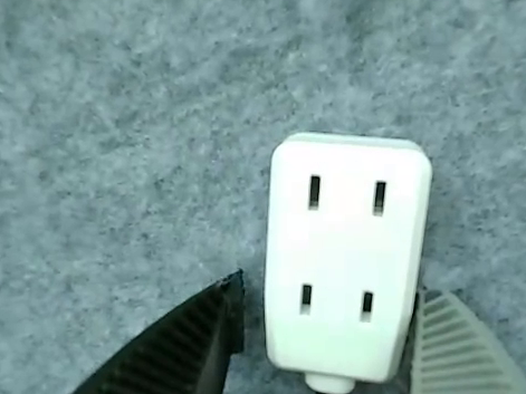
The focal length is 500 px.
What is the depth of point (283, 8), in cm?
10.2
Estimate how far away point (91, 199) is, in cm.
11.8
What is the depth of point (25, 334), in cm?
13.1
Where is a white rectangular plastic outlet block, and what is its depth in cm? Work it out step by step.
Pixel: (347, 193)
Opposite edges: (267, 258), (418, 270)
Apparent size = √((418 - 267)² + (270 - 258)²) = 151 px
Actual size ≈ 3.1 cm
Depth = focal length × actual size / apparent size = 500 × 3.1 / 151 = 10.3 cm
